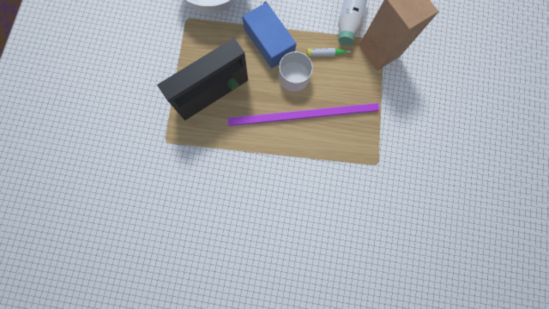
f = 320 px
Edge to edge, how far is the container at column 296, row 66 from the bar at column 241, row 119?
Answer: 1.7 in
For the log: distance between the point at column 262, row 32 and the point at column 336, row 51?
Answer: 5.9 in
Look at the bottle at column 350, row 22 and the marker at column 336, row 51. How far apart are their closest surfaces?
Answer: 0.4 in
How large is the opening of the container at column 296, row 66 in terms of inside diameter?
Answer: 2.3 in
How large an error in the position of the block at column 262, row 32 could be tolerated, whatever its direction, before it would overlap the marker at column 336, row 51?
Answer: 0.9 in
